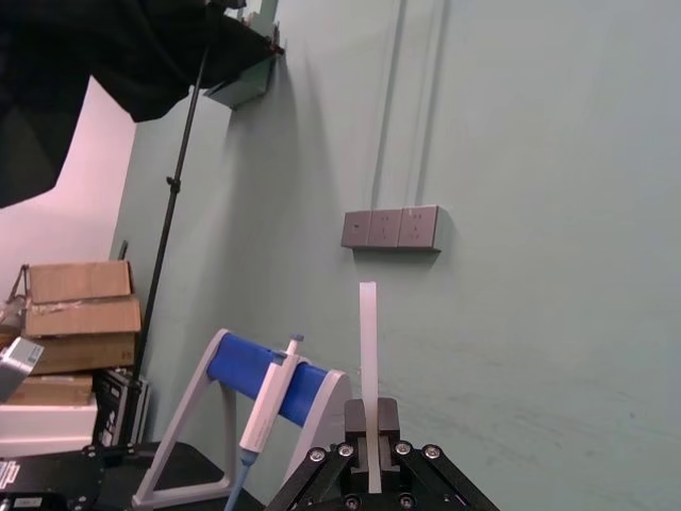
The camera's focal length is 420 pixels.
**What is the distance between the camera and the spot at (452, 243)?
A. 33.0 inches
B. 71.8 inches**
A. 33.0 inches

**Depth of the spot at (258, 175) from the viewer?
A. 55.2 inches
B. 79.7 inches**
A. 55.2 inches

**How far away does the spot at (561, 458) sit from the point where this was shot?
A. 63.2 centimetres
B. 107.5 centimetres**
A. 63.2 centimetres

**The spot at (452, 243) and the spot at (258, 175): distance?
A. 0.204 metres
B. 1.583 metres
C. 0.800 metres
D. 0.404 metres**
C. 0.800 metres

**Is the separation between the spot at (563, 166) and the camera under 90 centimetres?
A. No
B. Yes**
B. Yes

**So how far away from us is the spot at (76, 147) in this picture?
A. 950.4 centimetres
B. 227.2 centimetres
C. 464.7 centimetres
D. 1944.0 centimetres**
B. 227.2 centimetres

